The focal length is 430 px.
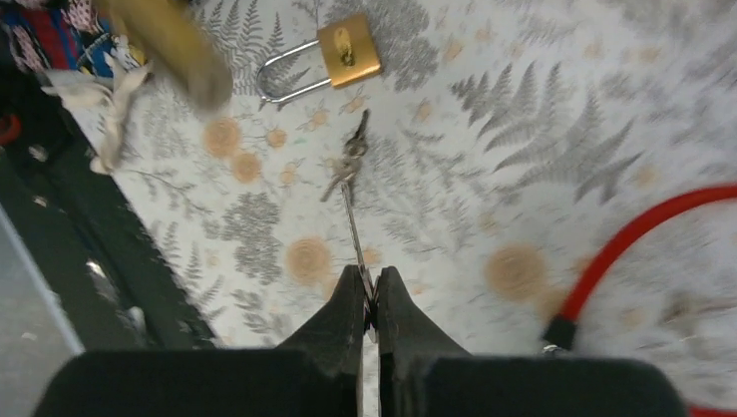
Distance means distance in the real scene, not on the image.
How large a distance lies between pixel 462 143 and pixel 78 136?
1.285ft

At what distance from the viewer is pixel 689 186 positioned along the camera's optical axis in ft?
1.03

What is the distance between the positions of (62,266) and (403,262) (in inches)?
13.52

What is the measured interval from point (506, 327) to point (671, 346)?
0.12 metres

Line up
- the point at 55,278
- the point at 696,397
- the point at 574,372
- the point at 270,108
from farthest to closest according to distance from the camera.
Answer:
1. the point at 55,278
2. the point at 270,108
3. the point at 696,397
4. the point at 574,372

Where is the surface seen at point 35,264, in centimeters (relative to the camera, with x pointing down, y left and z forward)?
(5.7, 33.9, 43.8)

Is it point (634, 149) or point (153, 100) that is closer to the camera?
point (634, 149)

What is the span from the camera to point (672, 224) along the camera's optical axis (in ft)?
1.03

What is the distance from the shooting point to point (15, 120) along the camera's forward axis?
1.492 ft

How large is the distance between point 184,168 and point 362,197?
179mm

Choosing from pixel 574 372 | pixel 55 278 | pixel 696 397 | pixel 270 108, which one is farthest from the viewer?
pixel 55 278

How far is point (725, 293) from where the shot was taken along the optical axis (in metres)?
0.30

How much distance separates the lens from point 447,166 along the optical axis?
0.36 meters

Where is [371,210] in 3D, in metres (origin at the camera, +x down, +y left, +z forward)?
(0.002, -0.003, 0.368)

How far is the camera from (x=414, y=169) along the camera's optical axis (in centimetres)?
36.5

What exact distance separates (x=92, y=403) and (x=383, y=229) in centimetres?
33.4

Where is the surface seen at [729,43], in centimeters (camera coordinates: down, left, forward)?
(-12.5, -27.4, 32.3)

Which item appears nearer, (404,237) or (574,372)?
(574,372)

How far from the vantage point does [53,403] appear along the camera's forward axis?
0.03 meters

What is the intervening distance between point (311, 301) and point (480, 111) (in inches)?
8.44

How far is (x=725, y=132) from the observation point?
315mm

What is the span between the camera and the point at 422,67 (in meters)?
0.38

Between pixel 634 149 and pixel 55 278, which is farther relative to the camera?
pixel 55 278
